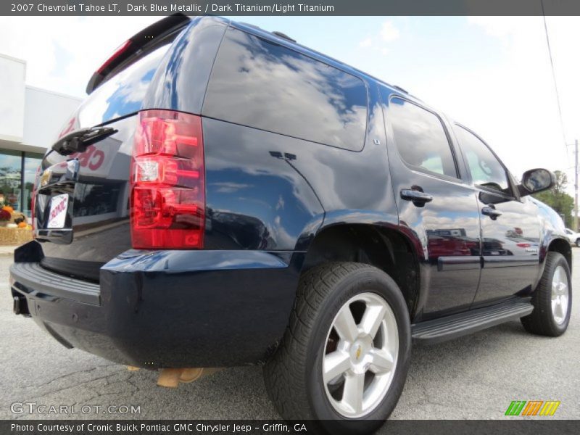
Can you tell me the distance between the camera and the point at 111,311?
1.45 metres

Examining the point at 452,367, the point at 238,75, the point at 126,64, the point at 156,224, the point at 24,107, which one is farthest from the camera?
the point at 24,107

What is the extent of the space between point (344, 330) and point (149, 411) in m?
1.06

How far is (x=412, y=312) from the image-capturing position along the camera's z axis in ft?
8.00

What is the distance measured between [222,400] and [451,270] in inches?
58.7

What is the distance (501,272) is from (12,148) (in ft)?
55.7

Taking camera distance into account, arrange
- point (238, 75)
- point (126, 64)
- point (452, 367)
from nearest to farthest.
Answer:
point (238, 75)
point (126, 64)
point (452, 367)

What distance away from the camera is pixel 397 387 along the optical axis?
207cm

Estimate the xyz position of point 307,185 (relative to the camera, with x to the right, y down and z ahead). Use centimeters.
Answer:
(7, -13, 178)

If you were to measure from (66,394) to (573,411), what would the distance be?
2695mm

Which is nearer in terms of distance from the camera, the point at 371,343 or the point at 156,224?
the point at 156,224

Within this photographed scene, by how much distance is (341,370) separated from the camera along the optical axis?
1.84 m

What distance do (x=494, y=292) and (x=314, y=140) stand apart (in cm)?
203

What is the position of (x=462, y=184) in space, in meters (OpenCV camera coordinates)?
(1.16, -0.22, 2.87)

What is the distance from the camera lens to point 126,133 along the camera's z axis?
171 cm

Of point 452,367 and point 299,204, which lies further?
point 452,367

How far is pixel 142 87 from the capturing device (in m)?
1.85

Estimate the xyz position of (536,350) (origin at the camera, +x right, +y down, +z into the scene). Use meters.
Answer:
(1.97, 1.06, 3.44)

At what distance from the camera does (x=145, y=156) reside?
155 centimetres

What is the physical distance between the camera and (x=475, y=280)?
9.25 ft

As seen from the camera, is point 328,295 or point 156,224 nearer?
point 156,224

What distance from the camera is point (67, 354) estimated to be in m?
2.95

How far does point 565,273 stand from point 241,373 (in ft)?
10.9
